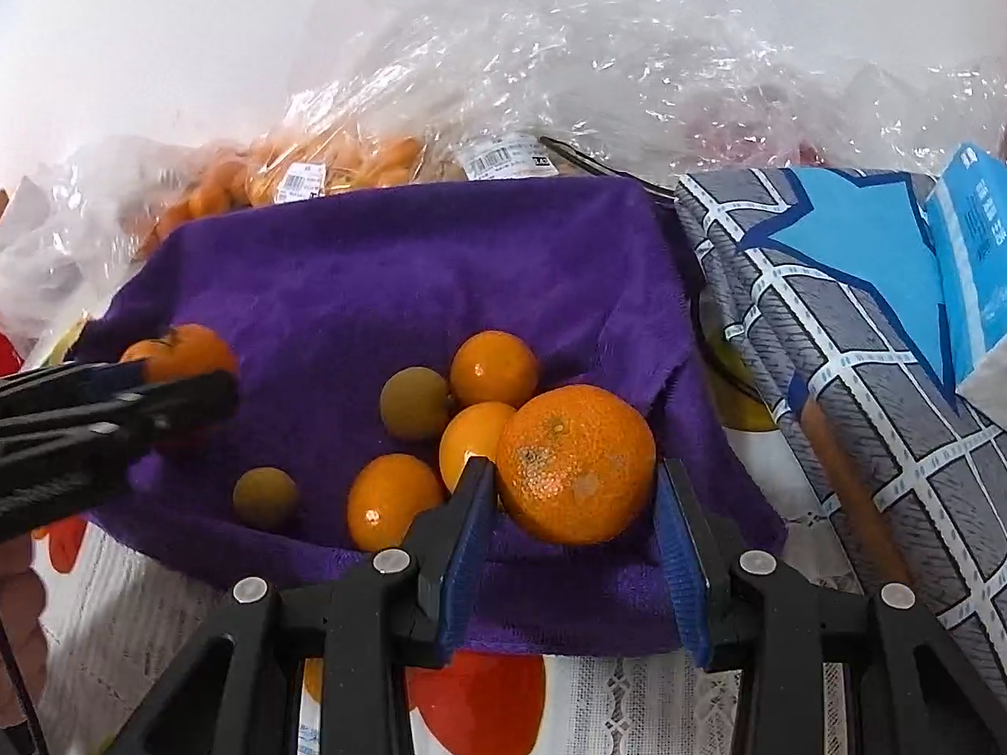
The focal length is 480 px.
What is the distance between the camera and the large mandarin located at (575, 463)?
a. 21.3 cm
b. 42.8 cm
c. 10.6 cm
c
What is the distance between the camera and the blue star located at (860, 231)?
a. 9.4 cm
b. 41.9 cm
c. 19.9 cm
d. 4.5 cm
c
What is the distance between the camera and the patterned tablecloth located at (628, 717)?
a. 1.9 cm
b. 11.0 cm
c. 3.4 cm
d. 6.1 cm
b
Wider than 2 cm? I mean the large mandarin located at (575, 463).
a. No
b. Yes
b
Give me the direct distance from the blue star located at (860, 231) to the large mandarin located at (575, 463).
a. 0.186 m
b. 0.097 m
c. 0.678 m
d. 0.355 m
a
